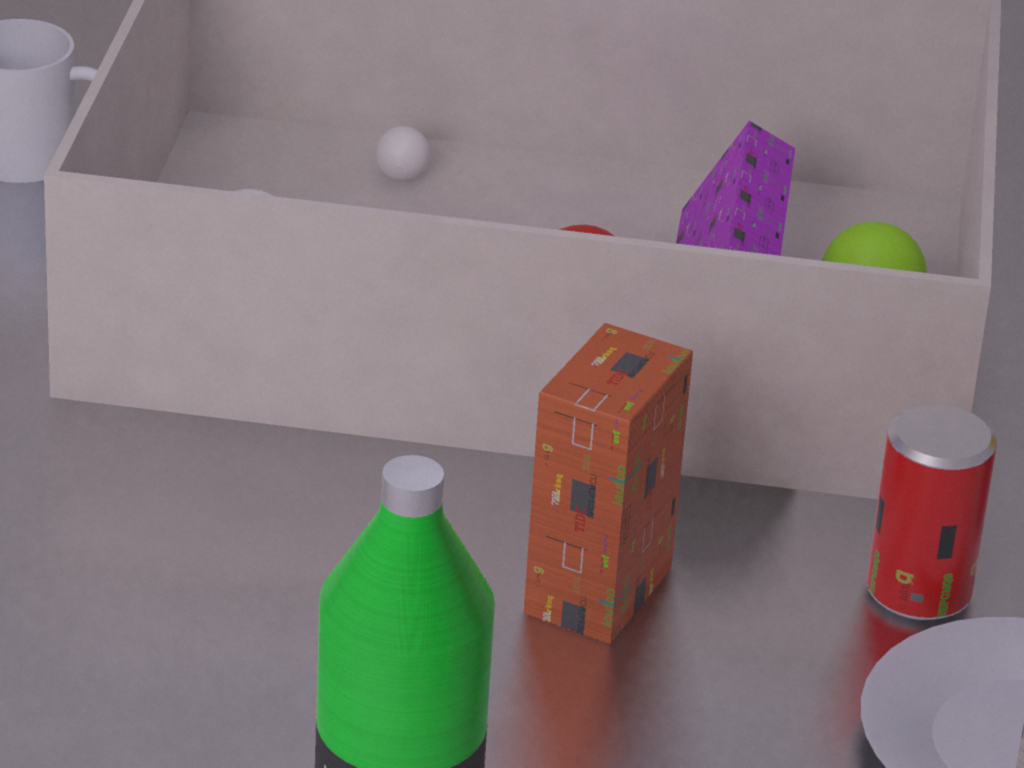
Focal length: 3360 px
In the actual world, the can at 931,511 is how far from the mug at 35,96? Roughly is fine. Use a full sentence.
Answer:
A straight line from the can at 931,511 to the mug at 35,96 would be 0.8 m long.
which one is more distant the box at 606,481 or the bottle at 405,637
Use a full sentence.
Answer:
Depth comparison of the box at 606,481 and the bottle at 405,637: the farther is the box.
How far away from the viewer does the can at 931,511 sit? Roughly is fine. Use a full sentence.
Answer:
From the lens, the can at 931,511 is about 2.0 m away.
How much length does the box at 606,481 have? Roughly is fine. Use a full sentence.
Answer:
In real life, the box at 606,481 is about 0.2 m long.
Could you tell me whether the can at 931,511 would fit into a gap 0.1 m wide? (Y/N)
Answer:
Y.
